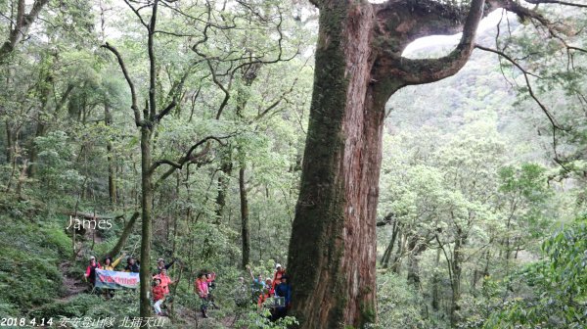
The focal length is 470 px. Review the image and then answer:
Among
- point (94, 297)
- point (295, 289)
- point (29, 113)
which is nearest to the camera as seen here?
point (295, 289)

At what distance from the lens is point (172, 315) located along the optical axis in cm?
940

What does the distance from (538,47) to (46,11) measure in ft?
34.7

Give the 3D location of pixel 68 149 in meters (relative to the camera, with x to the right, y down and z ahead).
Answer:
(-6.60, -0.45, 13.79)

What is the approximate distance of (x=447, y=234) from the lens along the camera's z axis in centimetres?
1878

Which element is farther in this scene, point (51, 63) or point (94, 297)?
point (51, 63)

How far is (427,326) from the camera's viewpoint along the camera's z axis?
741 centimetres

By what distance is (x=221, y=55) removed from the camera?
9977 millimetres

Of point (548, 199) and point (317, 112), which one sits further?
point (548, 199)

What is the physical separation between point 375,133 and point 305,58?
10.1 meters

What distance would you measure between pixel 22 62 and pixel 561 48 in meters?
14.5

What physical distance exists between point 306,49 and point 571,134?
28.0ft

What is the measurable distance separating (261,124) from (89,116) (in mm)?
14680

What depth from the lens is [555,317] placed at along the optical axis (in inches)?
151

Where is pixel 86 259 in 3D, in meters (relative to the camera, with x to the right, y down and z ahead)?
(-5.81, 2.68, 13.17)

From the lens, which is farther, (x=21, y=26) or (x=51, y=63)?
(x=51, y=63)

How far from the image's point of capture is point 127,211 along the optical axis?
1502 cm

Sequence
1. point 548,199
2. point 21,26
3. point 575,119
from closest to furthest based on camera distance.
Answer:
point 21,26
point 575,119
point 548,199

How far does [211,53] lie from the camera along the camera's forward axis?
10508mm

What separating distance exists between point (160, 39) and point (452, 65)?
283 inches

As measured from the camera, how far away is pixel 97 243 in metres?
15.5

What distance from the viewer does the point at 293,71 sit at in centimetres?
1641

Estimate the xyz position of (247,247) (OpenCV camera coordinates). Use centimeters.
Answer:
(-155, 275, 1559)
